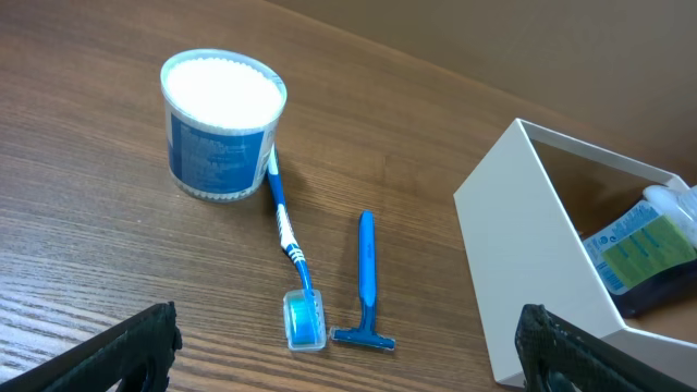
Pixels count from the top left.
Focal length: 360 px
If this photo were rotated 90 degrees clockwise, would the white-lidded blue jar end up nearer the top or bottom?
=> top
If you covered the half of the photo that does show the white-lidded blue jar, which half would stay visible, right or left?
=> right
